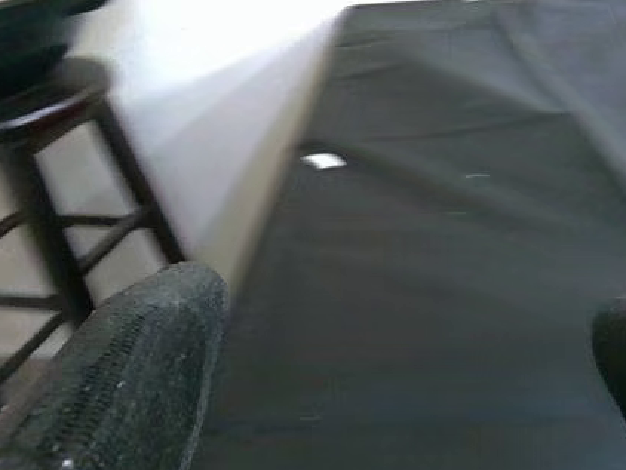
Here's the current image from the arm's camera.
Measured from the camera, the point at (515,111) is 44 cm away.
Relative to the camera, the point at (349,332) sits at a depth of 26 cm.
The point at (153,24) is more remote from the camera than the point at (433,377) by 59 cm.
The z-distance from the camera to the point at (190,221) is 98 cm.
Going straight from the point at (515,111) to the point at (433,377) covers 28 cm.
Measured in 3D, the distance from the point at (160,414) to the point at (276,54) is 80 cm.
